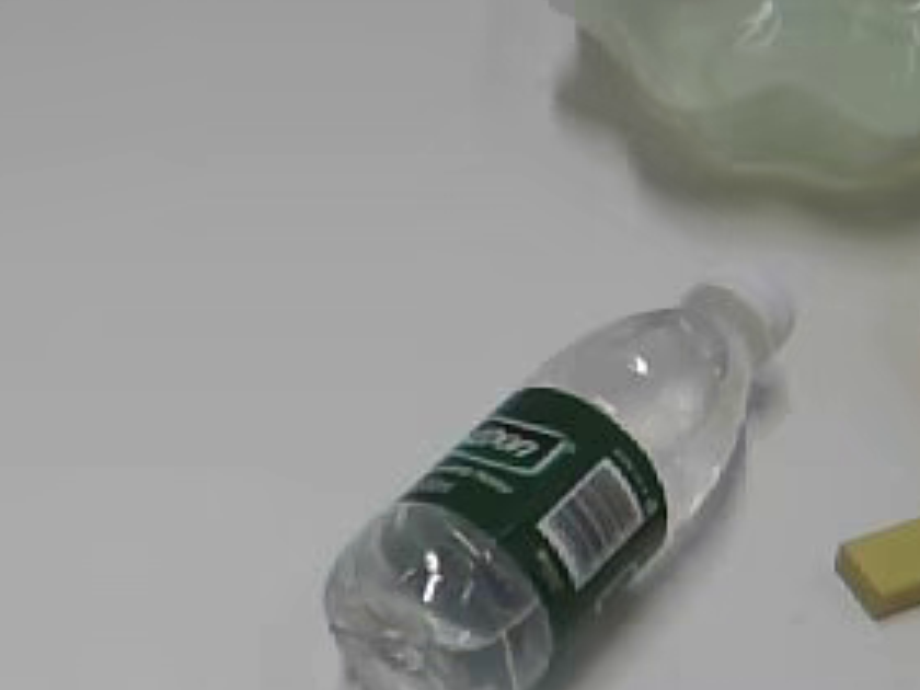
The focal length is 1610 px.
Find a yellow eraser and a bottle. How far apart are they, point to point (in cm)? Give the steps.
Yellow eraser: at (918, 560), depth ≈ 44.8 cm
Bottle: at (583, 478), depth ≈ 40.8 cm
Gap in the image plane ≈ 9.9 cm
Depth gap = 44.8 − 40.8 = 4.0 cm
Straight-line distance = √(gap in the image plane² + depth gap²) = √(9.9² + 4.0²) = 10.7 cm
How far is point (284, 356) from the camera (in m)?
0.525
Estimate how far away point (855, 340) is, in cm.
52.5
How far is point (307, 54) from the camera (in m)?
0.645
